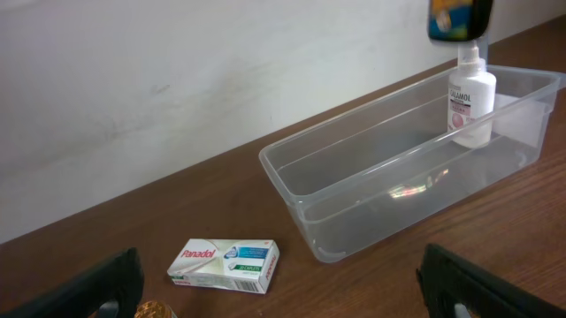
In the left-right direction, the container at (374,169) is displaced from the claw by 0.080 metres to the right.
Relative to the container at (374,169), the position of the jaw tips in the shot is lower.
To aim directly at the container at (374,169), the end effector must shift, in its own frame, down.
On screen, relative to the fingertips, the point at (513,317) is lower.
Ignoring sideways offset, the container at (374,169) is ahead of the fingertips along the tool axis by 0.154 metres.
